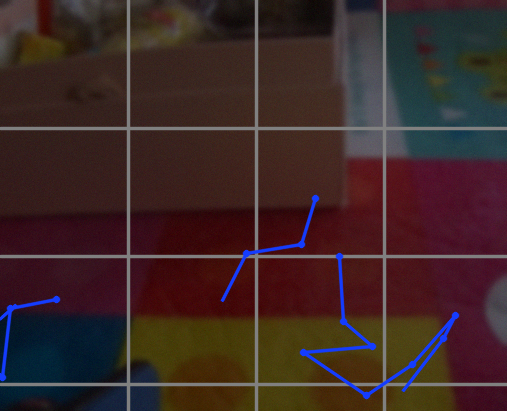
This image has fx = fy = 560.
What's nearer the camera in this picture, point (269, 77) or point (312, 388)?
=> point (312, 388)
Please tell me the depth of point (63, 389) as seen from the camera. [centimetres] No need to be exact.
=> 16
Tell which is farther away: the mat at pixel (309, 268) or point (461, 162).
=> point (461, 162)
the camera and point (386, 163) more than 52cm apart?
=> no
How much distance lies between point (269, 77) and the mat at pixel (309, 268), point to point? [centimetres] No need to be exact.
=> 7
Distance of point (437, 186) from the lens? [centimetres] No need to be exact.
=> 23
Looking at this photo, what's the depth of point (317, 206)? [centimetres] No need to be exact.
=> 22
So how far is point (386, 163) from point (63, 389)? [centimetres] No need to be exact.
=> 16
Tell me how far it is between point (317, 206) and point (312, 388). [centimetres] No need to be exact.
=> 8
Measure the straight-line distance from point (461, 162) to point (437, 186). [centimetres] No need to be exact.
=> 2
